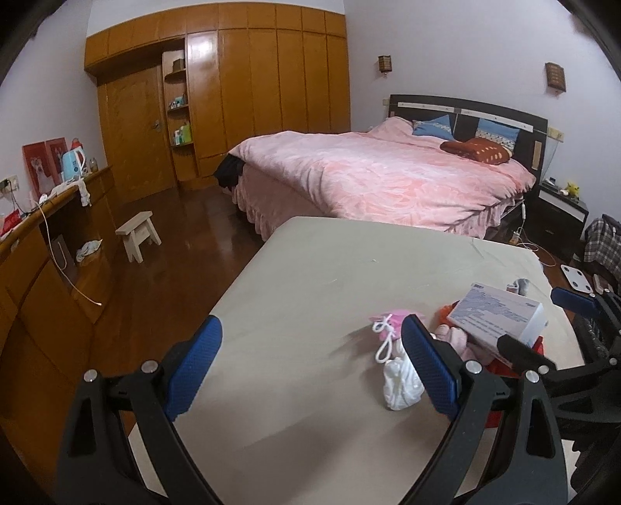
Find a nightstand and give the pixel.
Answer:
(563, 210)

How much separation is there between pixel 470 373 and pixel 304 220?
475mm

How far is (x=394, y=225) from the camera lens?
0.48m

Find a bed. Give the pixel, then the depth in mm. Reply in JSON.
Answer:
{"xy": [373, 175], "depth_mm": 686}

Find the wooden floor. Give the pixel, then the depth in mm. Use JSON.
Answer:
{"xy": [186, 233], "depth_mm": 1704}

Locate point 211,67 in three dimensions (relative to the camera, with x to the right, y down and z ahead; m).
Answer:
(-1.189, -2.201, 1.973)

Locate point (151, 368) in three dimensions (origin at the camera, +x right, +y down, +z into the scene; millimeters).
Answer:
(-57, 40, 63)

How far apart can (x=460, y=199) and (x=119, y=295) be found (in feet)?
5.78

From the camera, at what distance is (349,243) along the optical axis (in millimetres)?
426

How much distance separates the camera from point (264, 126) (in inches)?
107.69

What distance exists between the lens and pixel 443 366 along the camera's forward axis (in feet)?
0.23

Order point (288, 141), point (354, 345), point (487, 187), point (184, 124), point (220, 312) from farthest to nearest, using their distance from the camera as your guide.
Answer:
1. point (184, 124)
2. point (288, 141)
3. point (487, 187)
4. point (220, 312)
5. point (354, 345)

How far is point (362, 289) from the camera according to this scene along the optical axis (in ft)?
1.07

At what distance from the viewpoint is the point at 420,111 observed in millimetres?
2141

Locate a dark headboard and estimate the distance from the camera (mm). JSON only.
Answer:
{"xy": [466, 113], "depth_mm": 1677}

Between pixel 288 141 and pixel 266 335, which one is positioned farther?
pixel 288 141

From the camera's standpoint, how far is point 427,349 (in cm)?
8.3

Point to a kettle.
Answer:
(74, 161)

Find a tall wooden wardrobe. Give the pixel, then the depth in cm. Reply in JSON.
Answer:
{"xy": [252, 97], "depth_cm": 245.4}

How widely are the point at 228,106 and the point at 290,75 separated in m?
0.95

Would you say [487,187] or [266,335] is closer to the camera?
[266,335]

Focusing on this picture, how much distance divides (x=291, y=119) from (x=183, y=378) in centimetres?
338.7

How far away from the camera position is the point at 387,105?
8.464ft
